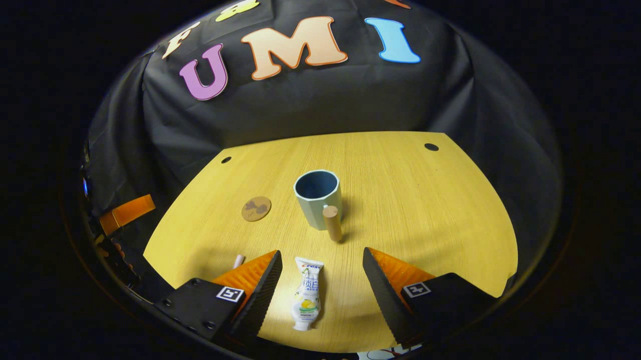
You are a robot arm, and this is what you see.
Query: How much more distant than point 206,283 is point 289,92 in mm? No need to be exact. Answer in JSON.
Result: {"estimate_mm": 431}
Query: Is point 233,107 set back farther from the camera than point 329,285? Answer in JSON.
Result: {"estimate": true}
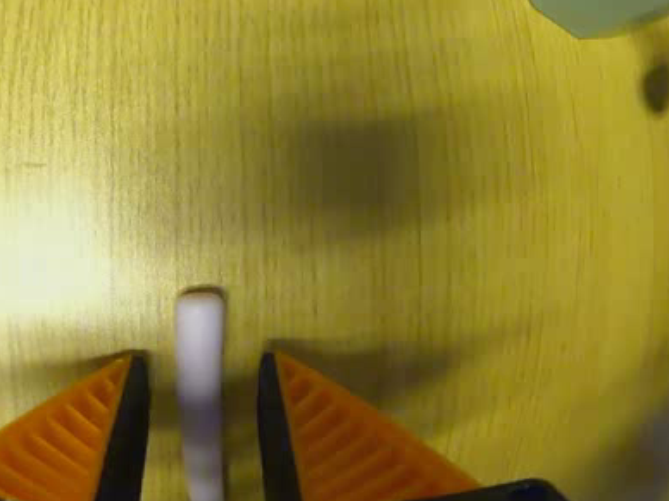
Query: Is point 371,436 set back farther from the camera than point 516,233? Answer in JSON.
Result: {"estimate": false}
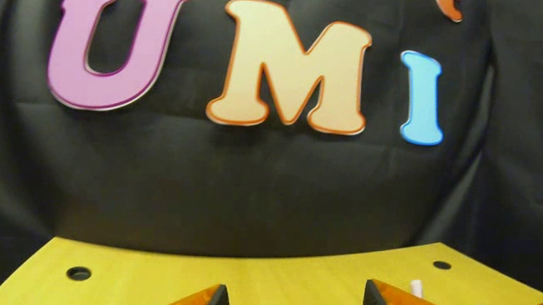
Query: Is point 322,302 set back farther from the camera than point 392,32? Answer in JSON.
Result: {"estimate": false}
